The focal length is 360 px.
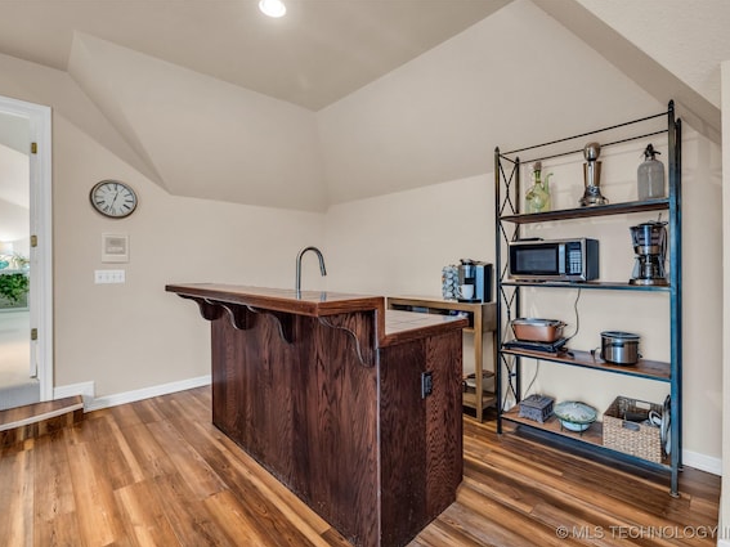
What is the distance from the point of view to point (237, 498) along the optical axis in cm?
188

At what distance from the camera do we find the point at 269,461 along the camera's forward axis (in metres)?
2.10

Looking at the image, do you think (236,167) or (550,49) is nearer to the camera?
(550,49)

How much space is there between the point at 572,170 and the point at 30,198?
4.10m

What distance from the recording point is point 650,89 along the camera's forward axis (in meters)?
1.88

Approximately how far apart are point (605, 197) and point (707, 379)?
47.1 inches

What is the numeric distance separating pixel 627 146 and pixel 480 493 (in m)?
2.24

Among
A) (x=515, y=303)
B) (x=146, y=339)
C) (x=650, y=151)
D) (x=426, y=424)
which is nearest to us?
(x=426, y=424)

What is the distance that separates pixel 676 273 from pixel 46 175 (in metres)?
4.29

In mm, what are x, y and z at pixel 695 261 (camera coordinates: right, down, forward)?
(1910, -66, 2015)

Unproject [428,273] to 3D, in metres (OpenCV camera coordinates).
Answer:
(0.62, 0.00, 3.51)

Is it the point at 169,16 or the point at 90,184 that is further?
the point at 90,184

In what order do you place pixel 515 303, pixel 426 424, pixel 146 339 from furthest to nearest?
1. pixel 146 339
2. pixel 515 303
3. pixel 426 424

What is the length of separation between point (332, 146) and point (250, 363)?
8.07ft

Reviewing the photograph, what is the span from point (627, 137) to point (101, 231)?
4.04 metres

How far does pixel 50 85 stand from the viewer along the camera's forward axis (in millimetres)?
2979

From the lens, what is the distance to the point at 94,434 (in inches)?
106

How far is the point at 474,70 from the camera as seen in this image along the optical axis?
2.44 m

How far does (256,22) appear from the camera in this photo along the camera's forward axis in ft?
7.43

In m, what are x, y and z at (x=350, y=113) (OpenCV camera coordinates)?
(-0.12, -1.46, 3.33)

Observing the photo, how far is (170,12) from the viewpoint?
221cm

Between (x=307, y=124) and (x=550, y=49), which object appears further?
(x=307, y=124)

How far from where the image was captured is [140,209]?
3396 millimetres
